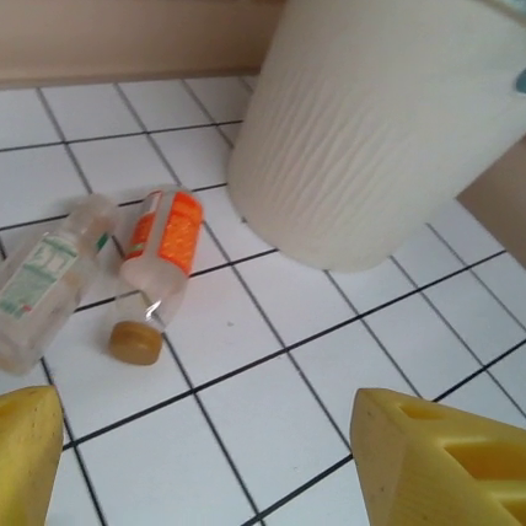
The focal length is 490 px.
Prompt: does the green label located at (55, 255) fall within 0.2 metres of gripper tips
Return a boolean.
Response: false

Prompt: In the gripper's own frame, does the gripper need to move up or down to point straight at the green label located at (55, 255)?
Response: down

